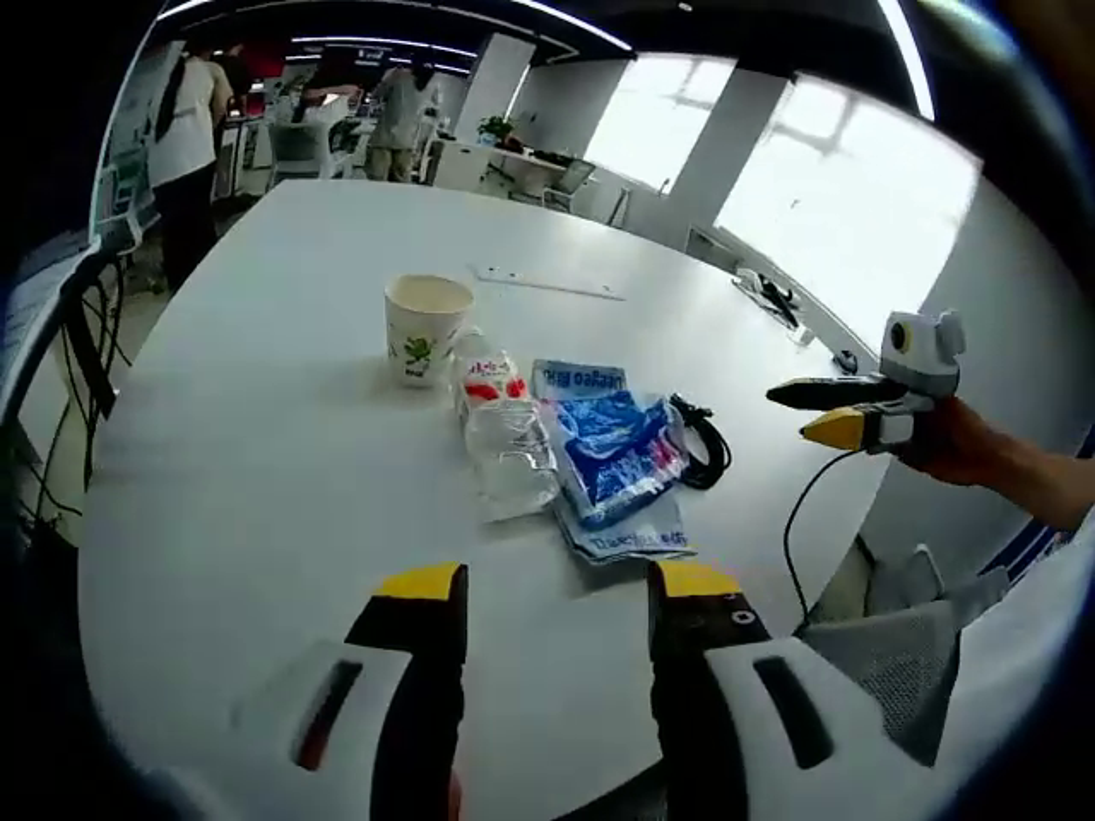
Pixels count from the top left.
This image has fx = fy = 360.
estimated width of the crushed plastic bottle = 0.054 metres
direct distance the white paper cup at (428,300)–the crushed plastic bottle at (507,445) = 0.148 metres
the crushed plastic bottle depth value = 0.245 metres
